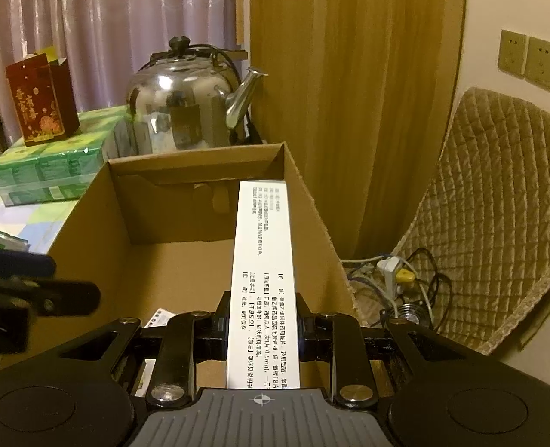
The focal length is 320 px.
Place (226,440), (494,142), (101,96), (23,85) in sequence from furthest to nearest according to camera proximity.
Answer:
1. (101,96)
2. (494,142)
3. (23,85)
4. (226,440)

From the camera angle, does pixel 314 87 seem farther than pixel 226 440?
Yes

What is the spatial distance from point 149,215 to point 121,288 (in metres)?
0.098

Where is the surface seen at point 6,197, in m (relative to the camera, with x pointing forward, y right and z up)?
(0.467, -0.524, 0.051)

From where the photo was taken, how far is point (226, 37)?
1.252 m

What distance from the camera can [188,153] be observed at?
0.343m

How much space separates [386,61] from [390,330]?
0.699m

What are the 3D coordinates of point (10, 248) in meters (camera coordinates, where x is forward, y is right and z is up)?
(0.359, -0.393, -0.037)

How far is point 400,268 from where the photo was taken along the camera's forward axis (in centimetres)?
73.8

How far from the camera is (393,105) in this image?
2.257 ft

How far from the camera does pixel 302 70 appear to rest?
621 mm

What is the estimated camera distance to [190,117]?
20.31 inches

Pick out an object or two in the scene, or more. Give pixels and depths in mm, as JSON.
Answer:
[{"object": "white medicine box", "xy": [262, 269], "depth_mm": 116}]

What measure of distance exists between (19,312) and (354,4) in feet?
2.345

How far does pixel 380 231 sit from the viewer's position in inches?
36.50

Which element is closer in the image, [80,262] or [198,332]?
[198,332]

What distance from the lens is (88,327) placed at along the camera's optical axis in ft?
0.821

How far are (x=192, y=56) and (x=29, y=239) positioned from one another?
1.387ft
